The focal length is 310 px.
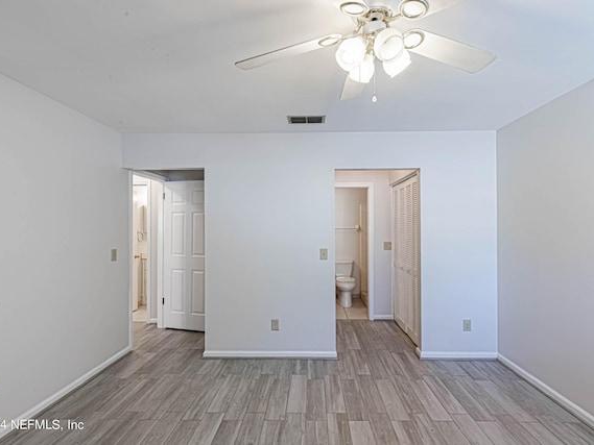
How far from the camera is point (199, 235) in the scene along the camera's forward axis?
4.17 meters

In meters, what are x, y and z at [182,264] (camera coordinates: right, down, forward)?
(-1.53, 0.56, 4.23)

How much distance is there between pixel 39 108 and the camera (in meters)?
2.39

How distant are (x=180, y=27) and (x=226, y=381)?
2.69m

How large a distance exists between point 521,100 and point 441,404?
248cm

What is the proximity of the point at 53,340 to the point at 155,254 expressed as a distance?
79.8 inches

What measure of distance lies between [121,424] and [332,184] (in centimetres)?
264

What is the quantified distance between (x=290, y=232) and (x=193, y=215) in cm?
159

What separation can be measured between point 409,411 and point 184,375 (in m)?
1.98

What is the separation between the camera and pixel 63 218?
2.61 meters

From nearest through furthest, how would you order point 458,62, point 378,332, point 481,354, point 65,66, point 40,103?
1. point 458,62
2. point 65,66
3. point 40,103
4. point 481,354
5. point 378,332

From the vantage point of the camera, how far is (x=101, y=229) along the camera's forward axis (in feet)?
10.1

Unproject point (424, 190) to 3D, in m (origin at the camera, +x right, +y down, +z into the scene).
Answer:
(1.34, -0.34, 3.27)

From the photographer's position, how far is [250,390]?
2.66 metres

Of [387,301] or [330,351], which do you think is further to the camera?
[387,301]

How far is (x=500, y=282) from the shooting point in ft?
10.3

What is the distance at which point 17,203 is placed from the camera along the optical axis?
87.0 inches

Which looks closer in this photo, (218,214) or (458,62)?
(458,62)

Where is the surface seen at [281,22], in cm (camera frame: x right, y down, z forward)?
(-7, -98, 154)

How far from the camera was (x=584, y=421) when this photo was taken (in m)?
2.14

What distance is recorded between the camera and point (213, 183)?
11.0 ft

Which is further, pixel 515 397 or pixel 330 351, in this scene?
pixel 330 351

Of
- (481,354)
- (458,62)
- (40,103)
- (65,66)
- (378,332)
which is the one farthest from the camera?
(378,332)
